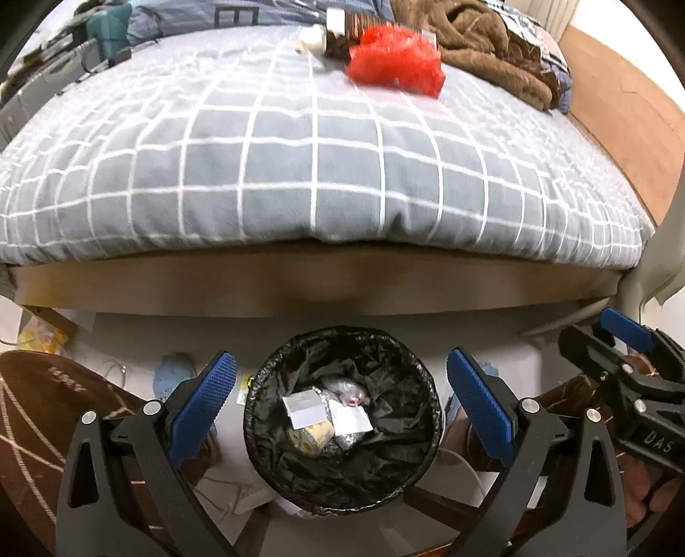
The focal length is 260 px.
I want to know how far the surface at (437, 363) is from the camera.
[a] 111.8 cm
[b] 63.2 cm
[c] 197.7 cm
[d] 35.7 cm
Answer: [b] 63.2 cm
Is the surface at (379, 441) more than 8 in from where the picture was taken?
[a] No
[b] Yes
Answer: [b] Yes
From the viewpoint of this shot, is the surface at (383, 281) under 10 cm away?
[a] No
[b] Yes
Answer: [a] No
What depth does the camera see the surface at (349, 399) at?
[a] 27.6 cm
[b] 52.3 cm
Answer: [b] 52.3 cm
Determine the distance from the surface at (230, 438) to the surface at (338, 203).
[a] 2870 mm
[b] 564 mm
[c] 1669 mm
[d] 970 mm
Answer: [b] 564 mm
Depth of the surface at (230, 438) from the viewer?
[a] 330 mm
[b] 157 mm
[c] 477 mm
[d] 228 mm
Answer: [c] 477 mm
